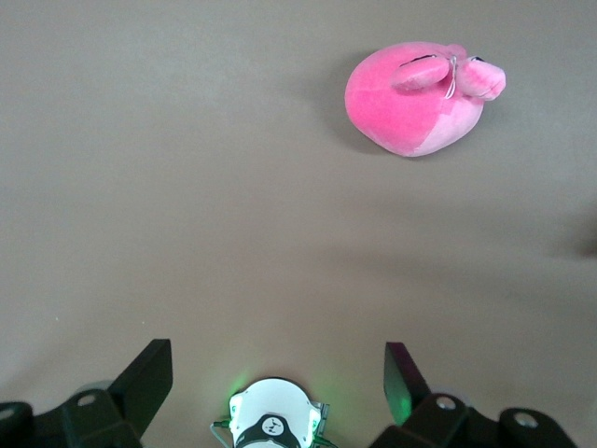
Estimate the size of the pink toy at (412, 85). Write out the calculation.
Real span ~ 16.2 cm
Endpoints: (372, 54), (468, 130)
Apparent span = sqrt((468 - 372)**2 + (130 - 54)**2) = 122 px
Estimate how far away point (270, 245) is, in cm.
63.9
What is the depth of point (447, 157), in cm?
58.1
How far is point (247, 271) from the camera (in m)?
0.65
